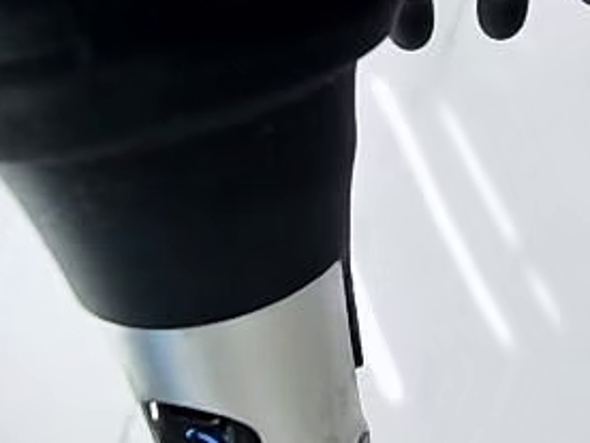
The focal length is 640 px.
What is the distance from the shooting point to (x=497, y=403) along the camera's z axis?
0.645 m

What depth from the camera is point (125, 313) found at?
69mm

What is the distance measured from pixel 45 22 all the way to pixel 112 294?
0.027m

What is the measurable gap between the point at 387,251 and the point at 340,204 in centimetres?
67.2

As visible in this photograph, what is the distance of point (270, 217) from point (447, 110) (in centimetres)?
68.0

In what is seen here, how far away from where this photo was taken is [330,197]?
0.223 feet

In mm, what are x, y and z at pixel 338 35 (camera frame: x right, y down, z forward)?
(4, -17, 59)

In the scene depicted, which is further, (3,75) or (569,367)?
(569,367)

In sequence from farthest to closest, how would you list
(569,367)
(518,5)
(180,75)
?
(569,367), (518,5), (180,75)

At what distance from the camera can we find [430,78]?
0.723 metres

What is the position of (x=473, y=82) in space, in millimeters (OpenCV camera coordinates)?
(198, -155, 694)

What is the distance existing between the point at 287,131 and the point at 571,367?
634mm

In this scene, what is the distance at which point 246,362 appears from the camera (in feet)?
0.226

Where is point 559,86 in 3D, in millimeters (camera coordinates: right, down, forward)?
(277, -143, 642)

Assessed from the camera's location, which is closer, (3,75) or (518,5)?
(3,75)

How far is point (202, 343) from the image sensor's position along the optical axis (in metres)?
0.068

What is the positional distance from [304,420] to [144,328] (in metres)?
0.020

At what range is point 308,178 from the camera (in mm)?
65

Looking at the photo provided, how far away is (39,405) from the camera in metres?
1.002

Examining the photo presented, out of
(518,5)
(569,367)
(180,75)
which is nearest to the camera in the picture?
(180,75)

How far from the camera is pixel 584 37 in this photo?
0.631 meters
